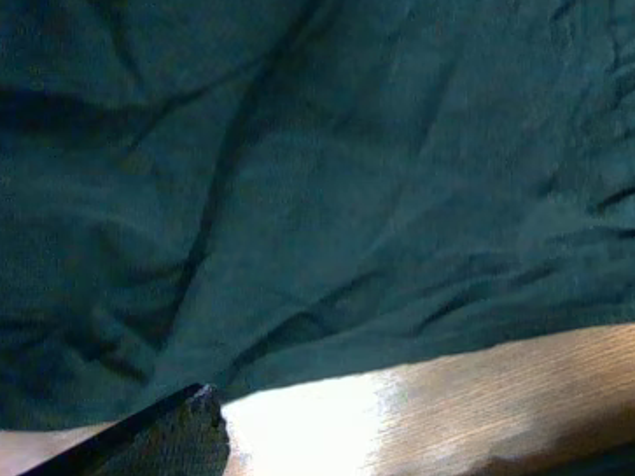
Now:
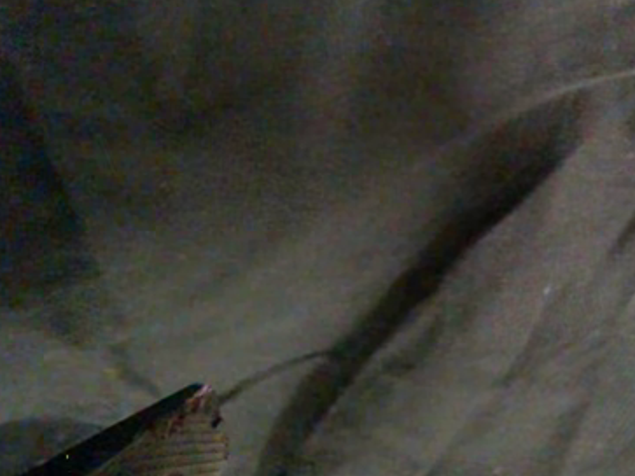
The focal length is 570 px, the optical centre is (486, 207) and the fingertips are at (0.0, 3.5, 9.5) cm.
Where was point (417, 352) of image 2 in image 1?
[329, 21]
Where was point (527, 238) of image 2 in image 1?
out of view
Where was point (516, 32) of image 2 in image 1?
out of view
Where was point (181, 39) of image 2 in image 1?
out of view
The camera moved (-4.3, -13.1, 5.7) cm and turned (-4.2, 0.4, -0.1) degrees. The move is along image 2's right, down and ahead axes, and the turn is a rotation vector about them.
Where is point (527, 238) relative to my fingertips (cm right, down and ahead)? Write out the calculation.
Same point in image 1: out of view, so can't triangulate
Estimated depth ≈ 15.8 cm
Right of the camera = (x − centre x) × depth / focal length = (527 − 486) × 15.8 / 570 = 1.1 cm
Down from the camera = (y − centre y) × depth / focal length = (238 − 207) × 15.8 / 570 = 0.9 cm
Offset = (right, down, depth) − fingertips = (1.1, 0.9, 15.8) − (0.0, 3.5, 9.5) = (1.1, -2.6, 6.3) cm
If I closed now, would that point be between the fingertips? no
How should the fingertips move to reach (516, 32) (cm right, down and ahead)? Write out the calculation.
Same point in image 1: out of view, so can't triangulate
Estimated depth ≈ 13.6 cm
Right of the camera = (x − centre x) × depth / focal length = (516 − 486) × 13.6 / 570 = 0.7 cm
Down from the camera = (y − centre y) × depth / focal length = (32 − 207) × 13.6 / 570 = -4.2 cm
Offset = (right, down, depth) − fingertips = (0.7, -4.2, 13.6) − (0.0, 3.5, 9.5) = (0.7, -7.7, 4.1) cm
If I closed now, would that point be between the fingertips? no
